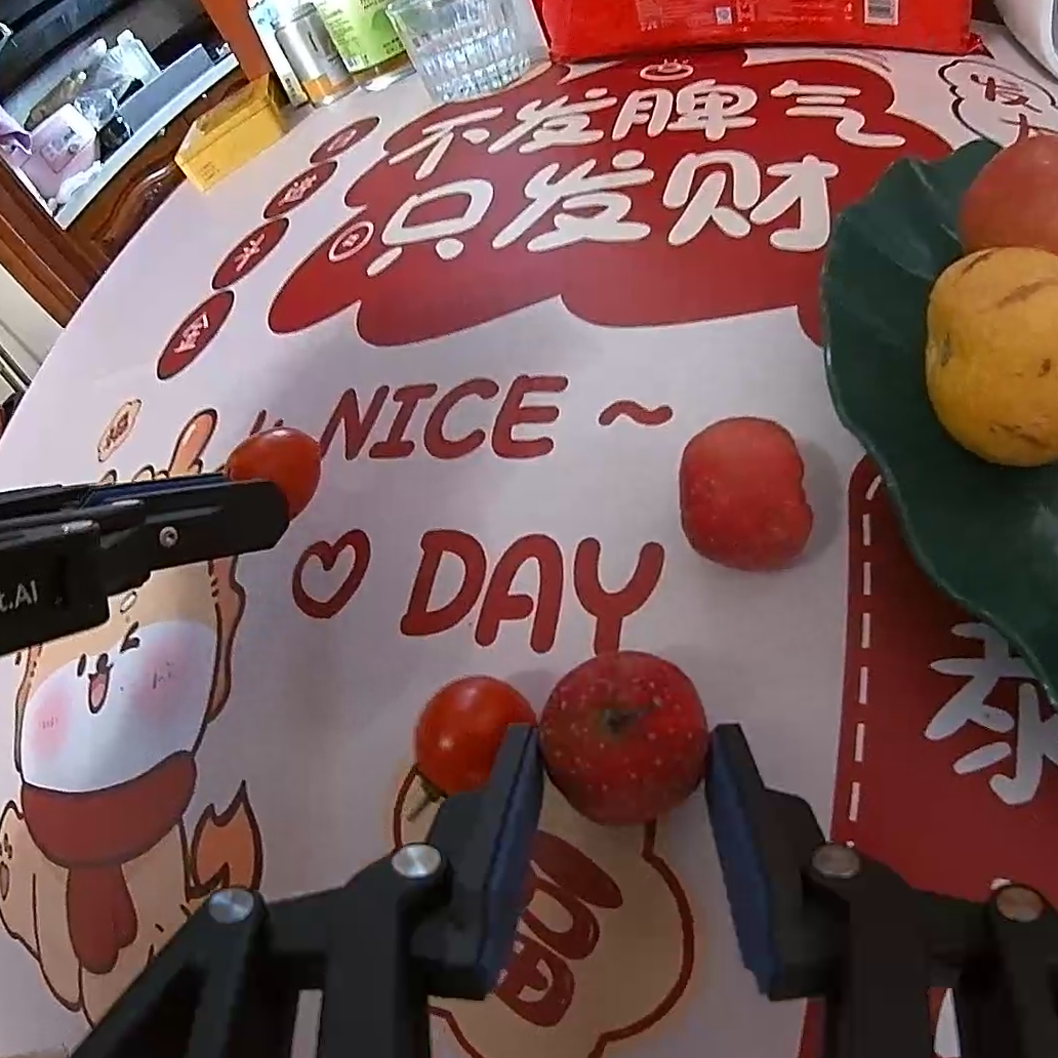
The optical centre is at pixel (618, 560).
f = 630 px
> Using a camera-centered coordinate system with x forward, y right, z up, where is the small red apple, in metres?
[0.110, 0.000, -0.028]
